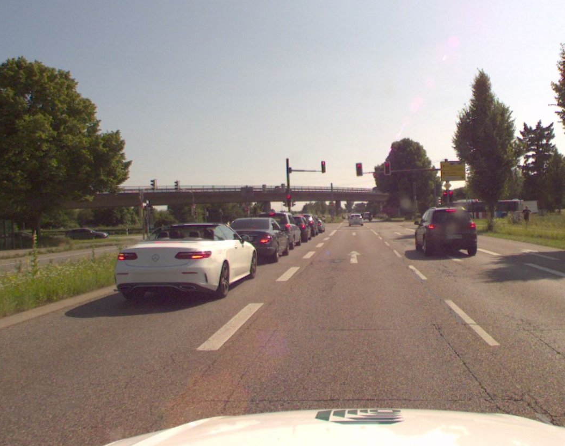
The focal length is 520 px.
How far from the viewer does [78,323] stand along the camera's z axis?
26.2 feet

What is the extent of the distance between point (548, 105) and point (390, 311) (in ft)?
57.5

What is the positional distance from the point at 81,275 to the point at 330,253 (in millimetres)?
9562

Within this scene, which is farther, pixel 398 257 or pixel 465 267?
pixel 398 257

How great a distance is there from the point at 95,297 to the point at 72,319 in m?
2.16

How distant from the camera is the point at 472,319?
6.95 m

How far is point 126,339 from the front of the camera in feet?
22.2

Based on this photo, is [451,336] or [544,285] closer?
[451,336]

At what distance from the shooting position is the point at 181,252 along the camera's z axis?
30.0 feet

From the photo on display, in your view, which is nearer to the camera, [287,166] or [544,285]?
[544,285]

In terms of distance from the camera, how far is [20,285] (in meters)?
10.1

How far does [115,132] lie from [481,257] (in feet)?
114

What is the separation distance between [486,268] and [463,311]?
20.0 ft

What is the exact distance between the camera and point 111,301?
32.7 ft

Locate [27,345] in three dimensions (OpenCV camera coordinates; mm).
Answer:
(-2981, 1445, 6778)

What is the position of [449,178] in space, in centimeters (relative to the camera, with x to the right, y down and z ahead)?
(1733, -450, 5113)

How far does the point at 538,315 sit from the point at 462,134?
1291 inches

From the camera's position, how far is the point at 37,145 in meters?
40.3

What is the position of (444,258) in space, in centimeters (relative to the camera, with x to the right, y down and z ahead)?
(529, 114, 1617)

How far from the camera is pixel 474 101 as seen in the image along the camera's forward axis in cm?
3843

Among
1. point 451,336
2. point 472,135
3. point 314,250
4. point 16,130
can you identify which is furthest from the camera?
point 16,130

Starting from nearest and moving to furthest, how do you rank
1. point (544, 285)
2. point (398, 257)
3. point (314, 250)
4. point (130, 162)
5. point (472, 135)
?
point (544, 285) < point (398, 257) < point (314, 250) < point (472, 135) < point (130, 162)

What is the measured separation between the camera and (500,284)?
10166 mm
